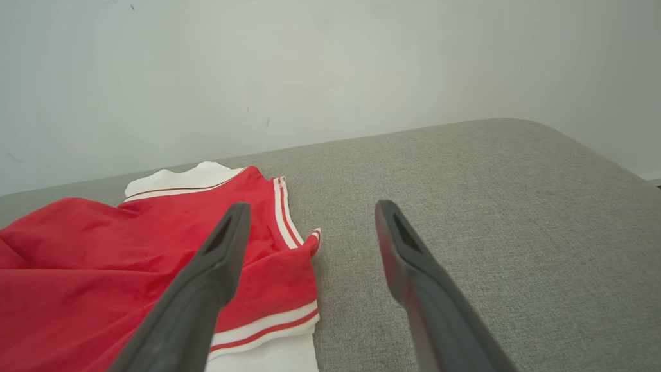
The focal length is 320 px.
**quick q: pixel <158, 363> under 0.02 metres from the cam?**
no

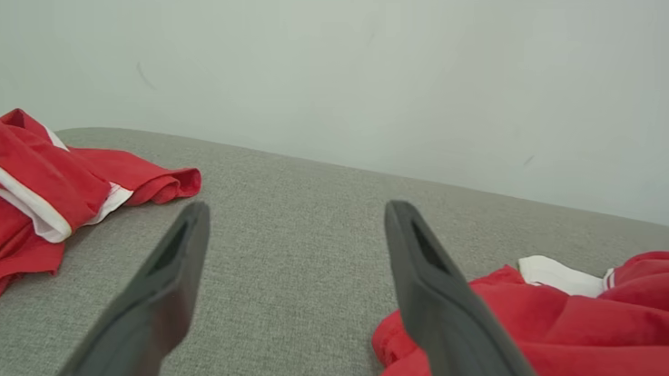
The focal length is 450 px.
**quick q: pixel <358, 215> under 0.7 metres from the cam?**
yes

